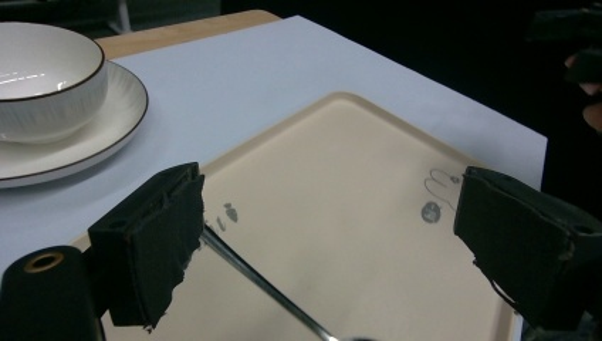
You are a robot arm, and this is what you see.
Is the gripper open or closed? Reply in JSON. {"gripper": "open"}
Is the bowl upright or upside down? The bowl is upright.
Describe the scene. A beige tray with small grey drawings on it lies on a white-covered table, with a thin metal utensil resting on it. To the left, a pale bowl with a dark rim sits on a matching plate. Two dark gripper fingers reach in from the sides, and the background is mostly dark.
Which sits closer to the camera, the point at (263, 283) or the surface at (158, 263), in this frame? the surface at (158, 263)
distance from camera to the surface at (199, 95)? roughly 36.2 cm
